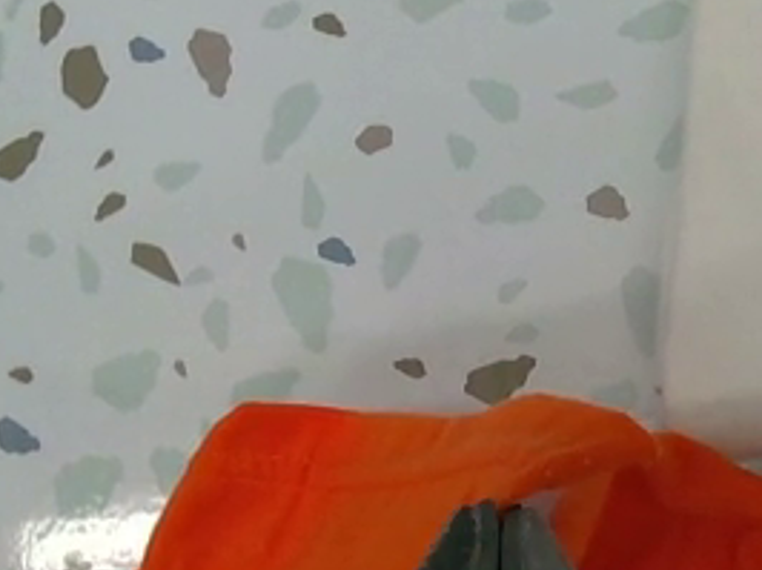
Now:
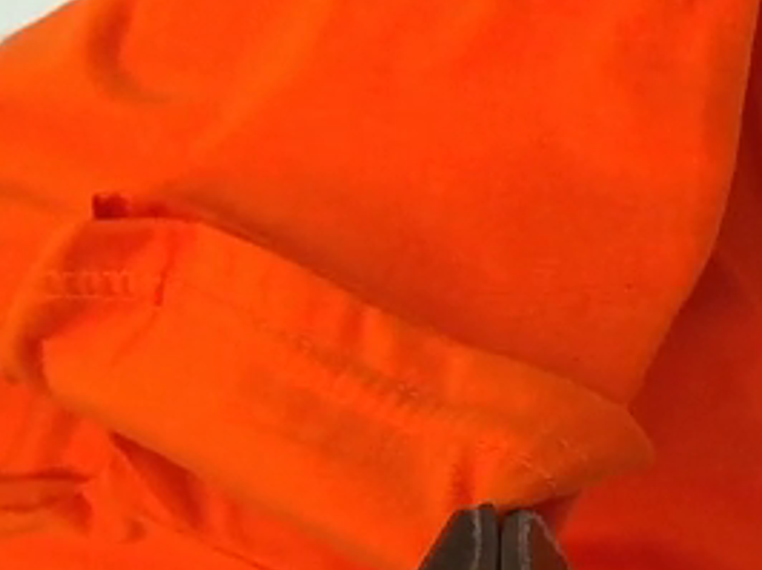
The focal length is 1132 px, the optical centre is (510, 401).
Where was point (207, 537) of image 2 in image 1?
out of view
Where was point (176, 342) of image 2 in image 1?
out of view
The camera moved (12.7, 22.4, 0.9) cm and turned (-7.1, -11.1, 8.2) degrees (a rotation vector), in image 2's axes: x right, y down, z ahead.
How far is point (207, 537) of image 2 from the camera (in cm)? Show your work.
Same point in image 1: out of view, so can't triangulate
Estimated depth ≈ 29.1 cm
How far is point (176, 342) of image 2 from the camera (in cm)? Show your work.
Same point in image 1: out of view, so can't triangulate
Estimated depth ≈ 23.0 cm
